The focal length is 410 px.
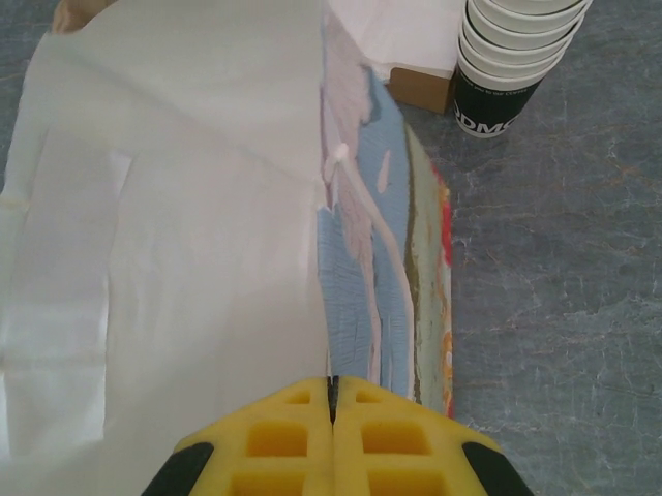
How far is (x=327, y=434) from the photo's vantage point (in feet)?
0.216

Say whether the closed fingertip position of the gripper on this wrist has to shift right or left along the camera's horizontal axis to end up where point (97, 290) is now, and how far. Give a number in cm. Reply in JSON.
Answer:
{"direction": "left", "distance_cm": 28.4}

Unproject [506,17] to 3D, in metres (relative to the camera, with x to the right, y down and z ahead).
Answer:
(0.117, -0.156, 0.274)

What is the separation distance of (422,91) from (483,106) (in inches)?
2.98

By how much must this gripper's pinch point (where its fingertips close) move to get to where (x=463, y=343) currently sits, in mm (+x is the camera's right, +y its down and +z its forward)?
(120, 58, 285)

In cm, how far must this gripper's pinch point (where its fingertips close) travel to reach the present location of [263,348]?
34.9

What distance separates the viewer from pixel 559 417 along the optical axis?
13.75 inches

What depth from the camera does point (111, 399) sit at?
0.448 m

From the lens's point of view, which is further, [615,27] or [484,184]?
[615,27]

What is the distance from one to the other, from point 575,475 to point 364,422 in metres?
0.368

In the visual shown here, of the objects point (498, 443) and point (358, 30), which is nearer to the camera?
point (498, 443)

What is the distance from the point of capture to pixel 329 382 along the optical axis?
0.086 metres

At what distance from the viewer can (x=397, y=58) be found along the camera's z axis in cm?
41.8

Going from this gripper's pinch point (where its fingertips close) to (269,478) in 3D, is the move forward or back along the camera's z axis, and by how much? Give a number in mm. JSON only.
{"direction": "back", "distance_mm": 35}

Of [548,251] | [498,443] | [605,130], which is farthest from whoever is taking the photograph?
[605,130]

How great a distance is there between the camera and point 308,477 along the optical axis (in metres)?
0.056

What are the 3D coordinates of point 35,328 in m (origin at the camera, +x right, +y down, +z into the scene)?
(-0.354, 0.099, 0.473)

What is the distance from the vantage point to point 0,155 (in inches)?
20.49

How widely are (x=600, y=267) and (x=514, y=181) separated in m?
0.115

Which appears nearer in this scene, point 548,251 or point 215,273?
point 548,251

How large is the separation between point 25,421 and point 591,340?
1.940 ft

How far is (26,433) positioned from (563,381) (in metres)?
0.556

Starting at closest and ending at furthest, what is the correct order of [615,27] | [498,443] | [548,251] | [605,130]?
[498,443] < [548,251] < [605,130] < [615,27]

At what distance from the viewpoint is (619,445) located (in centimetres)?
33.7

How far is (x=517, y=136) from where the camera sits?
1.409 feet

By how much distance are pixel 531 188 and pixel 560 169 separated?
0.120ft

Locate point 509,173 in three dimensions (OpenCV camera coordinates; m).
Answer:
(0.182, -0.075, 0.420)
